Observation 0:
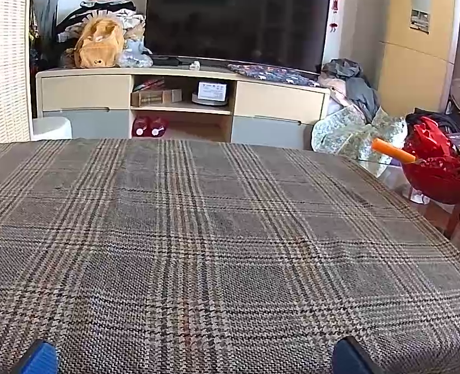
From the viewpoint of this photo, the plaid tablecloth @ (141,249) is 31.6 cm away.
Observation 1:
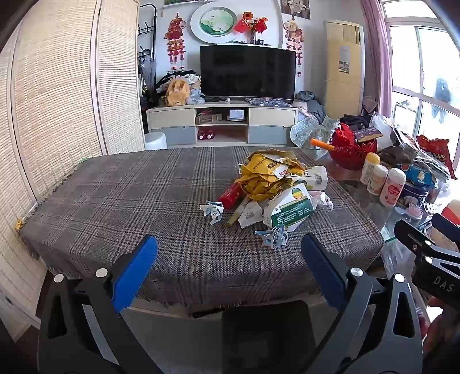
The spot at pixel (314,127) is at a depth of 161.6 cm.
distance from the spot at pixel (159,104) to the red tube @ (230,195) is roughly 166.3 cm
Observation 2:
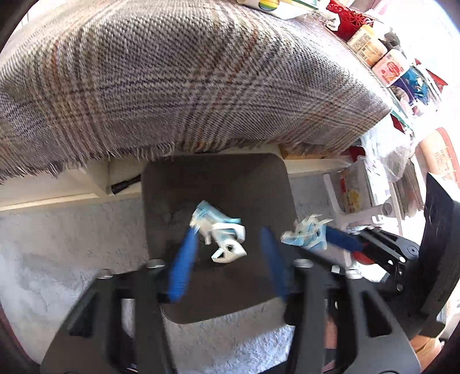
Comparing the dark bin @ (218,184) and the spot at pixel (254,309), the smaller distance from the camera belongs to the dark bin @ (218,184).
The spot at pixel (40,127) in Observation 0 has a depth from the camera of 130.6 cm.
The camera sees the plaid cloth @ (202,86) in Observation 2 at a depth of 10.9 cm.
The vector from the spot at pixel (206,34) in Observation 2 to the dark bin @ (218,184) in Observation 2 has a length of 15.9 cm.
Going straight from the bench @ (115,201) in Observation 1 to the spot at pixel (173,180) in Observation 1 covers 17.0 cm.
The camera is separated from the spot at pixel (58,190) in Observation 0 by 41.6 cm.
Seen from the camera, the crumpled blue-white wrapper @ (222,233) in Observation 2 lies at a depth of 12.9 cm.
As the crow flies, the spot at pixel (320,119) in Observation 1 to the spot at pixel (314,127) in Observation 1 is 15.7 cm.
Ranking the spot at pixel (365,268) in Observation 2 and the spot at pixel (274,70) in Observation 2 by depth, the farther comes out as the spot at pixel (365,268) in Observation 2.
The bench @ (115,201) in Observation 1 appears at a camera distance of 37.5 cm.
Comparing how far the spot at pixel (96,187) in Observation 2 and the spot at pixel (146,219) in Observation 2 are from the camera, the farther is the spot at pixel (96,187) in Observation 2.
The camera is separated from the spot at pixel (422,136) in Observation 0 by 61.1 cm.
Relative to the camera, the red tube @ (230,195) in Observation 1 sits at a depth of 36.1 cm.
